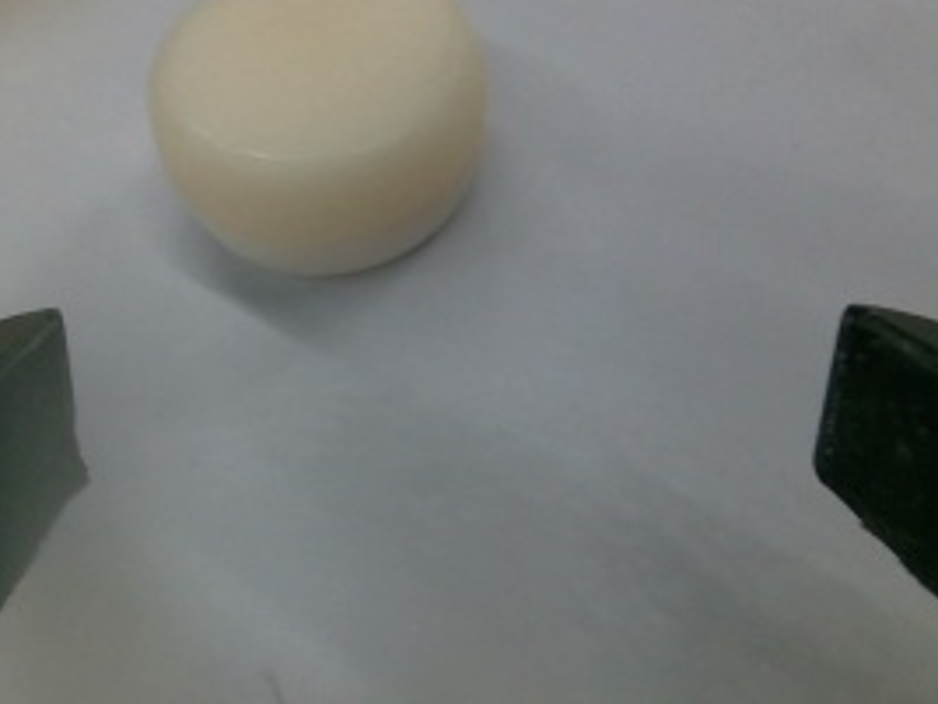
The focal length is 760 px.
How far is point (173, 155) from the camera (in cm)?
14.3
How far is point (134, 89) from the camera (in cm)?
19.9
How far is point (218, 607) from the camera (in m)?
0.129
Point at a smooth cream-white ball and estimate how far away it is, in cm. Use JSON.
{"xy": [320, 82], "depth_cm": 14.1}
